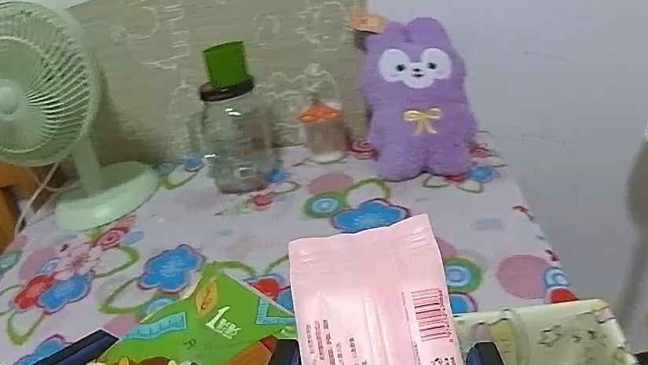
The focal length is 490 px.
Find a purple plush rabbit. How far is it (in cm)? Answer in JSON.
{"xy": [413, 68], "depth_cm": 57.8}
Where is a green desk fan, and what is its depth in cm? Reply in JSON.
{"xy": [25, 71], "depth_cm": 40.3}
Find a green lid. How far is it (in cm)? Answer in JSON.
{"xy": [225, 61], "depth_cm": 52.0}
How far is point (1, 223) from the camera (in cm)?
71.8
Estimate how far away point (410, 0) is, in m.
0.615
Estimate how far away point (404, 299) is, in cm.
11.7
